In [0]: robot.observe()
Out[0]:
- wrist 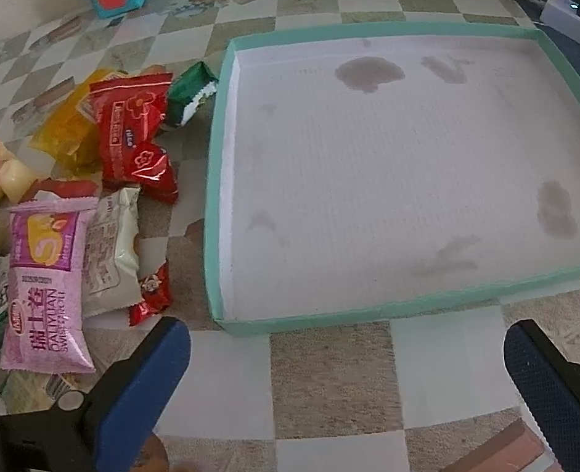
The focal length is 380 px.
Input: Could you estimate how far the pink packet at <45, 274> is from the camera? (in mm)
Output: 180 mm
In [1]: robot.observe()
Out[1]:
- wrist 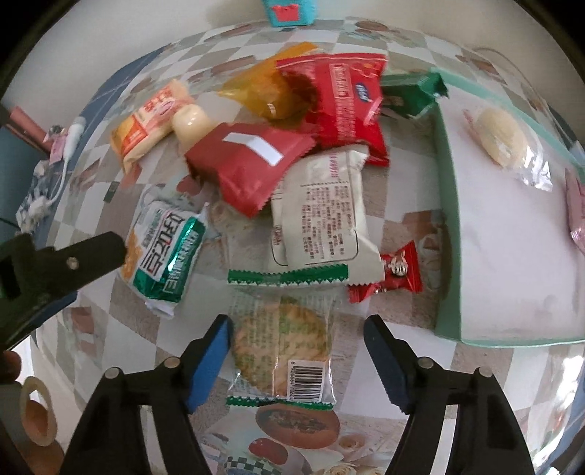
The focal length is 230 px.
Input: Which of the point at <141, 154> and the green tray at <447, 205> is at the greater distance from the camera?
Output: the point at <141, 154>
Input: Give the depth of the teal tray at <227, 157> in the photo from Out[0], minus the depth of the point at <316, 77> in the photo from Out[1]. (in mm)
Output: 148 mm
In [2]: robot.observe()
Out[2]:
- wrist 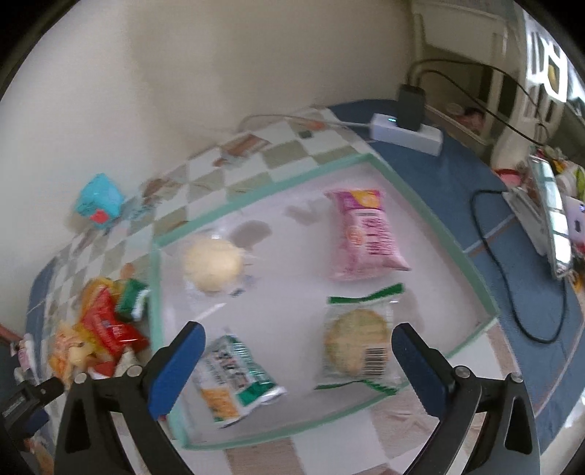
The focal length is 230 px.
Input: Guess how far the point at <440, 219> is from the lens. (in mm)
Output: 218 mm
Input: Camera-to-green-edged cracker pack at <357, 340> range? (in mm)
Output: 148 mm
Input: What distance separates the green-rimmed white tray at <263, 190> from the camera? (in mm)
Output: 245 mm
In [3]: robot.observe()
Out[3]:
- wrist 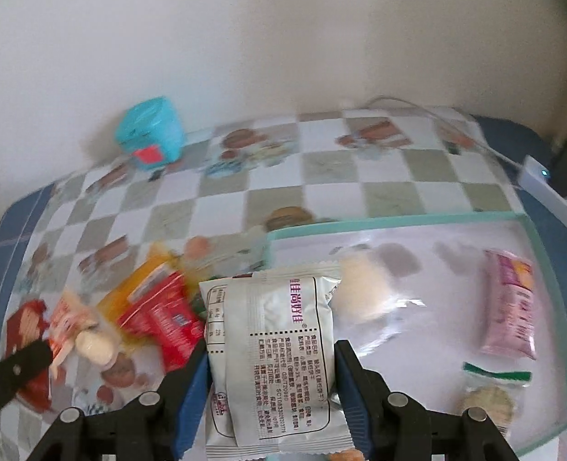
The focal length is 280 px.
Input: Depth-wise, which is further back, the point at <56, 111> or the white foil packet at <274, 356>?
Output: the point at <56, 111>
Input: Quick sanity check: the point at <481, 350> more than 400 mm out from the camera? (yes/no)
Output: no
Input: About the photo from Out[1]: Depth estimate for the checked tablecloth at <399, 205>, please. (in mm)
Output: 132 mm
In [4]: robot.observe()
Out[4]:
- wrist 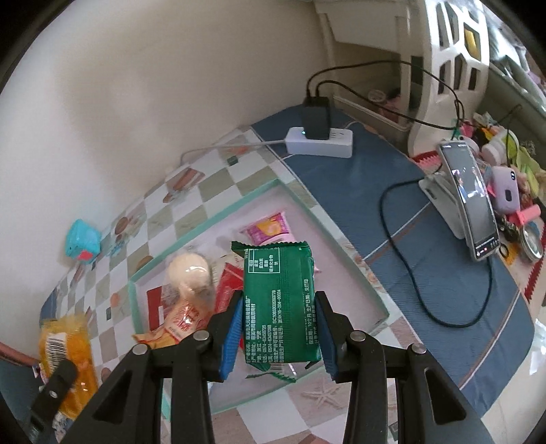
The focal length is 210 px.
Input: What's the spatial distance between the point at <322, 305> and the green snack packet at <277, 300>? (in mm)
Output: 25 mm
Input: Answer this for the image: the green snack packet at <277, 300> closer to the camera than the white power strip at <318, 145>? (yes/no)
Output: yes
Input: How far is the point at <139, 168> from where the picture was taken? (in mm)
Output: 379 mm
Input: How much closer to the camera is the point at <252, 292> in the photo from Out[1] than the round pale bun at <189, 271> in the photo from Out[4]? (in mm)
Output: 119 mm
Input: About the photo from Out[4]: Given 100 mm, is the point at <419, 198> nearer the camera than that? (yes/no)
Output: no
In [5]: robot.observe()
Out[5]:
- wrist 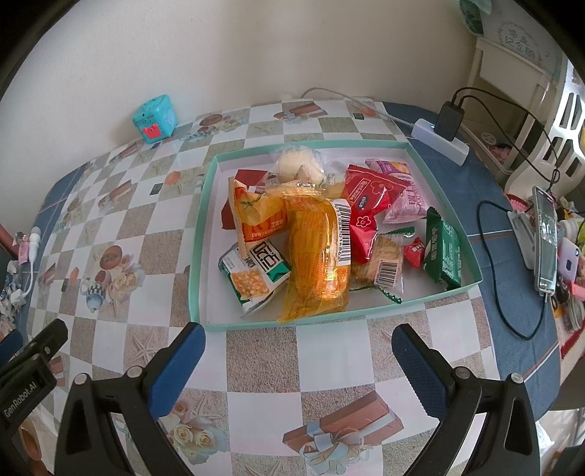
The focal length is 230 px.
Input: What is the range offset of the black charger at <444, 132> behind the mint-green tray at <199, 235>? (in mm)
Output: 66 mm
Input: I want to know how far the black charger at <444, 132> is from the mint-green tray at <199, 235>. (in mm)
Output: 423 mm
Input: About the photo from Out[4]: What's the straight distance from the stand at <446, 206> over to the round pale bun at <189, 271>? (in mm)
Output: 367 mm
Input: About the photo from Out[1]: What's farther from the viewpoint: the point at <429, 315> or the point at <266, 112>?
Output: the point at <266, 112>
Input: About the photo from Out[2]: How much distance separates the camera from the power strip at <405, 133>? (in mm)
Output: 275 mm
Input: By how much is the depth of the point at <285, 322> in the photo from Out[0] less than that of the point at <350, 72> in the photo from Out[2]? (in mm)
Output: 162 mm
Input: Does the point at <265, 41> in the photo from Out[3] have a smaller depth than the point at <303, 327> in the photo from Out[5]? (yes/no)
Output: no
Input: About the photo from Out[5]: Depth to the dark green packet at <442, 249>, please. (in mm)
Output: 183 mm
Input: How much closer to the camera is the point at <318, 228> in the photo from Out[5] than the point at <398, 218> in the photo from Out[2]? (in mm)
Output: 67 mm
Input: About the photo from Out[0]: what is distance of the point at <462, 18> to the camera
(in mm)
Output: 320 mm
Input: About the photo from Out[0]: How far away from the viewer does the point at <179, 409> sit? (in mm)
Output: 190 mm
